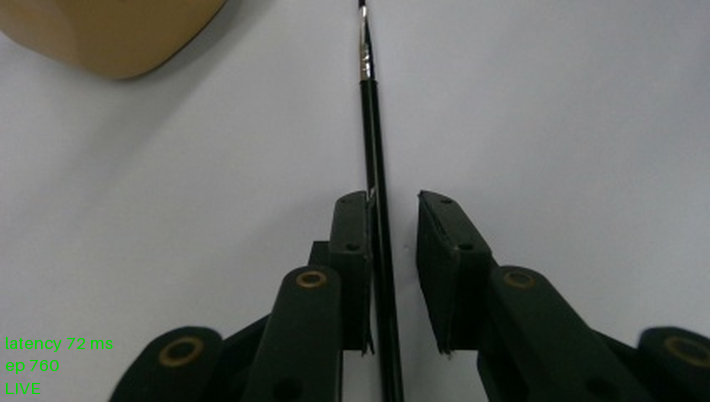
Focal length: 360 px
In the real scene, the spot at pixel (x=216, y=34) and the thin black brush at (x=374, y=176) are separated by 7.9 cm, point to point.
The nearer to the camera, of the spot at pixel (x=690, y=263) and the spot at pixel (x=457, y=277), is the spot at pixel (x=457, y=277).
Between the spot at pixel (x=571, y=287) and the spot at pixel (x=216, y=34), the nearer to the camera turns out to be the spot at pixel (x=571, y=287).
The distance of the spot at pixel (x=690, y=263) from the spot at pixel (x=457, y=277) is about 8.9 cm.
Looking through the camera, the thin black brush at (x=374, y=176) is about 11.6 cm away.
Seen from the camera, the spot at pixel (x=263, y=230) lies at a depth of 11.4 cm.
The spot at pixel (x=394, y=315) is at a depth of 10.2 cm.
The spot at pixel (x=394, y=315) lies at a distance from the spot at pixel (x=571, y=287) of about 5.4 cm.
